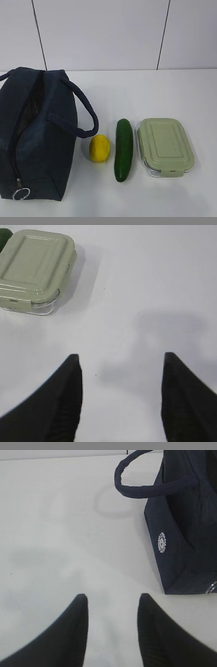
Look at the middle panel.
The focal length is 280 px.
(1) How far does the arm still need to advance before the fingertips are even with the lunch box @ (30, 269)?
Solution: About 0.282 m along the axis.
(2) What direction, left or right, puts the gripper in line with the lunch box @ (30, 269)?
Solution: left
